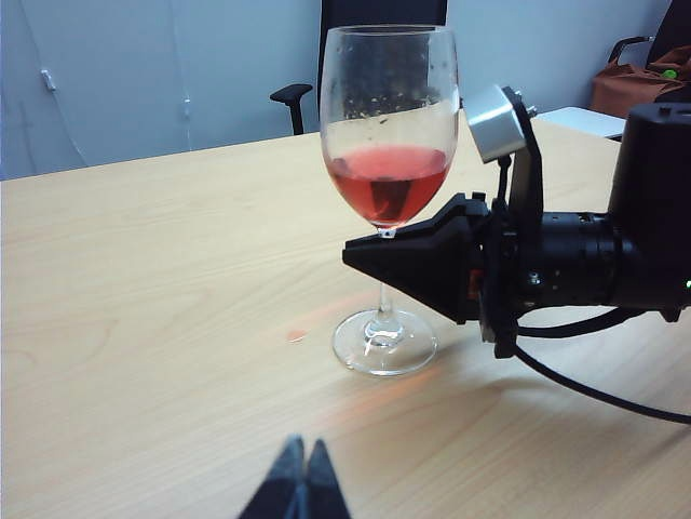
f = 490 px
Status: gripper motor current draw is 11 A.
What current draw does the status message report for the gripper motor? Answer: The status message reports a current draw of 11 A.
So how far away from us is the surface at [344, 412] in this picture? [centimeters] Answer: Its depth is about 30.1 centimetres.
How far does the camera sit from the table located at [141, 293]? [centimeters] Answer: It's 41.2 centimetres away.
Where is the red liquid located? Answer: The red liquid is in the bowl of the stemmed glass.
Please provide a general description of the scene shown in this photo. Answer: A black robotic gripper reaches in from the right and holds the stem of a glass that contains a red liquid. The glass is positioned over a light wooden surface, and the tips of another dark gripper are visible at the bottom edge. Part of a black chair and a pale wall can be seen in the background.
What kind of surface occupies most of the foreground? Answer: The foreground is occupied by a light-coloured tabletop with a wood-grain appearance.
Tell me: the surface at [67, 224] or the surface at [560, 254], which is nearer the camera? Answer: The surface at [560, 254] is the nearer one.
